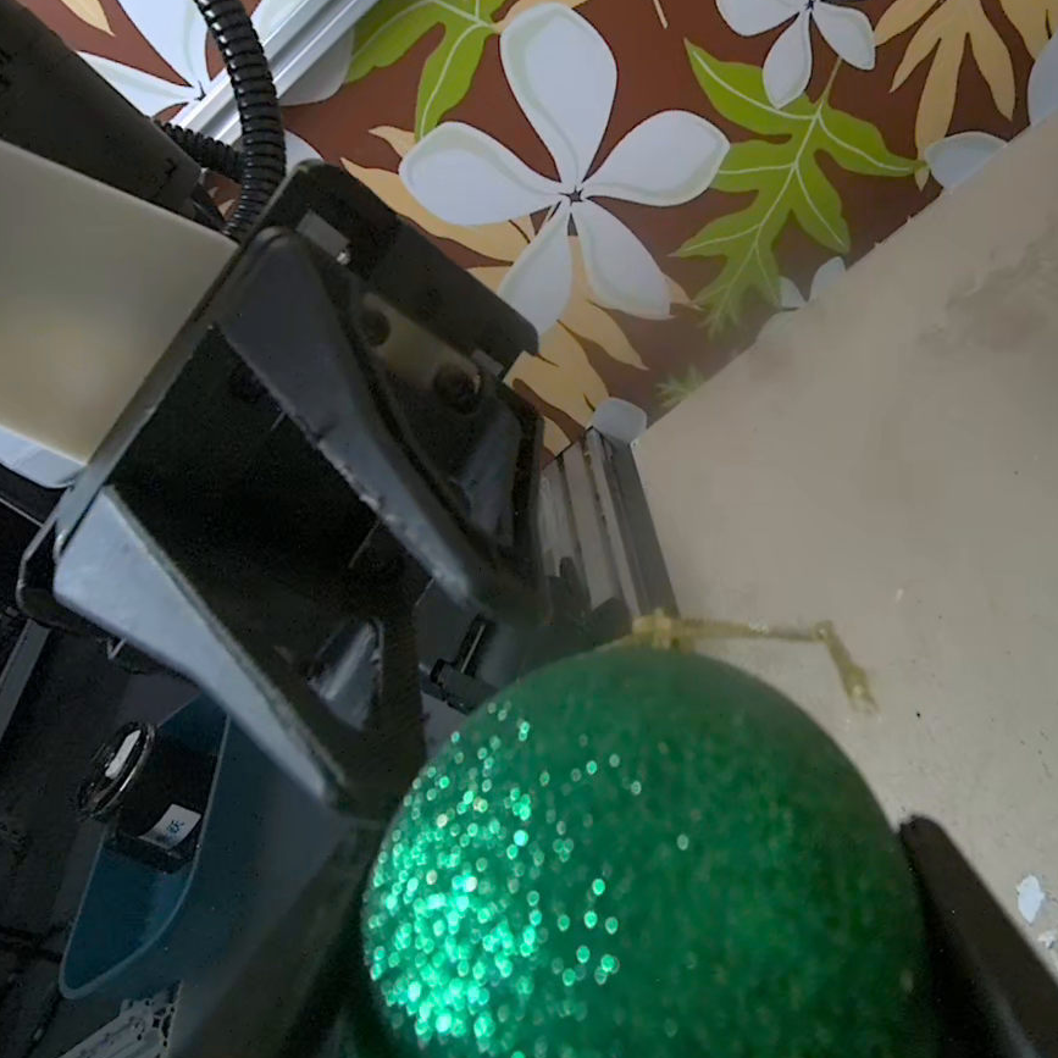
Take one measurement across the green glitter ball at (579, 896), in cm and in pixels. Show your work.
Real span ~ 5.0 cm
Endpoints: (365, 896), (915, 896)
Span in pixels = 915 - 365 = 550 px
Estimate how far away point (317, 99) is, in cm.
59.9
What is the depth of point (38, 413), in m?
0.152
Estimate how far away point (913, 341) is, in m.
0.621
